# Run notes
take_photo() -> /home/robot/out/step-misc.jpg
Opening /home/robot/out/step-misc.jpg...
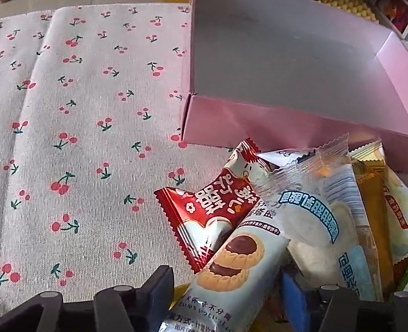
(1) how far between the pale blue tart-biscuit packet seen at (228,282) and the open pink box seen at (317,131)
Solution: 133 millimeters
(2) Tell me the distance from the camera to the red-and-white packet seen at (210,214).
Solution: 175 millimeters
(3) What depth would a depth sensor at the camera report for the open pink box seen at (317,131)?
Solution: 217 millimeters
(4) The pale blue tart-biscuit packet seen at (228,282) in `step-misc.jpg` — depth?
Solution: 125 millimeters
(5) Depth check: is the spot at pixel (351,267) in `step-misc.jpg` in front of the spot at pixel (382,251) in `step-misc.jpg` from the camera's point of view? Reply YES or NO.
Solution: YES
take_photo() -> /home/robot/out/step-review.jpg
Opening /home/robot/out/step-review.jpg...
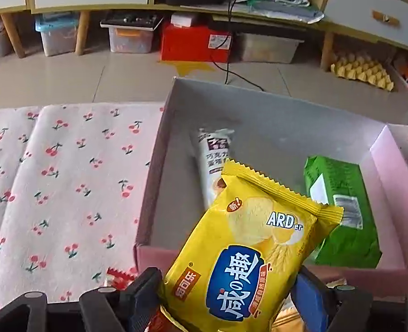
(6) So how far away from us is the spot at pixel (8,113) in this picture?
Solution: 331 millimeters
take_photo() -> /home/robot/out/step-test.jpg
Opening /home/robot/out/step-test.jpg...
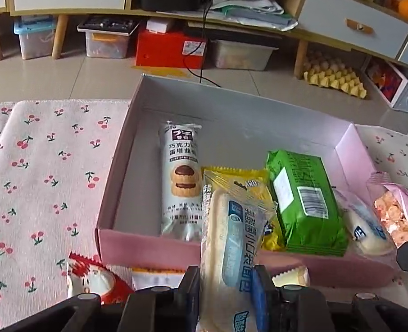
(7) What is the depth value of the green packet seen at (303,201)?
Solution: 253 millimeters
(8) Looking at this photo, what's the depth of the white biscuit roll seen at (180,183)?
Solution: 259 millimeters
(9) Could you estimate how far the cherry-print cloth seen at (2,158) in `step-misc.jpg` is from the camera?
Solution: 202 millimeters
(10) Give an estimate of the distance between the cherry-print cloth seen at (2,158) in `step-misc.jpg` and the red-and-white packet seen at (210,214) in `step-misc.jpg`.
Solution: 149 millimeters
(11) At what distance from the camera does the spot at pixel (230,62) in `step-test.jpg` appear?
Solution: 1126 millimeters
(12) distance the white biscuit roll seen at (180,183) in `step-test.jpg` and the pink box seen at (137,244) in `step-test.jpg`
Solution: 68 millimeters
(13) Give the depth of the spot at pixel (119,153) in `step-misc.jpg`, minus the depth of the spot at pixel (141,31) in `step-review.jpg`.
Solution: -779 millimeters
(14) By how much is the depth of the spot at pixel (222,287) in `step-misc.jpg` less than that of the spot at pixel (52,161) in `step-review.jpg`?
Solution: 167 millimeters
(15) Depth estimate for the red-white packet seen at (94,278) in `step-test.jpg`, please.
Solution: 199 millimeters
